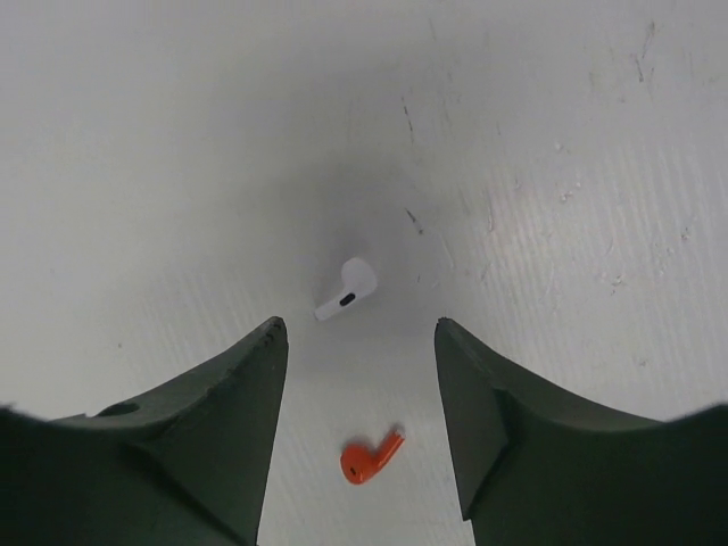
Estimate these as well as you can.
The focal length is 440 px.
sensor-to-pixel (328, 416) distance = 0.20 meters
point-to-point distance pixel (520, 337)–pixel (438, 182) = 0.07 meters
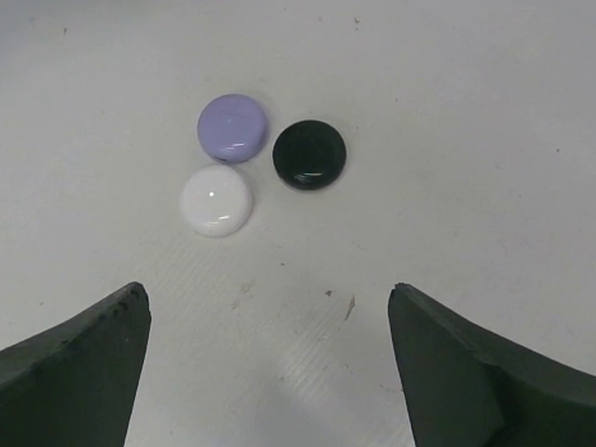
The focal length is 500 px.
sensor-to-pixel (388, 256) distance = 0.32 meters
point-to-point distance pixel (388, 256)–pixel (233, 321) = 0.11 meters
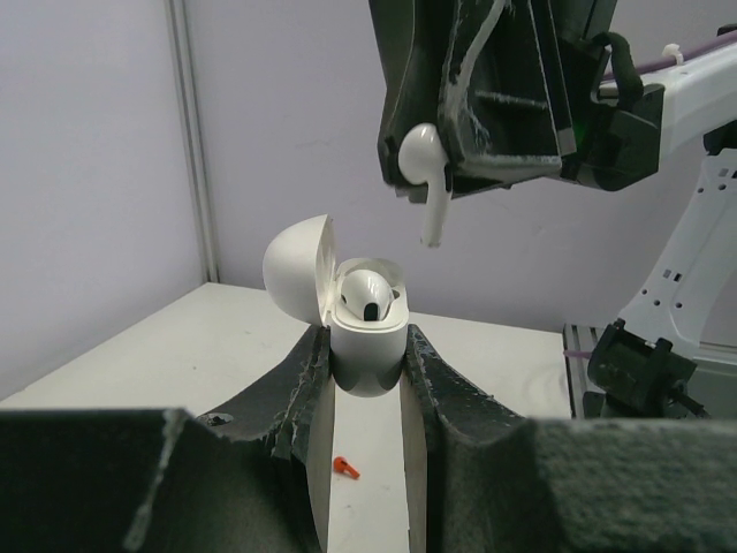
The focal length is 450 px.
sensor-to-pixel (226, 366) distance = 0.66 meters
point-to-point distance pixel (565, 111)–pixel (226, 366) = 0.59 meters
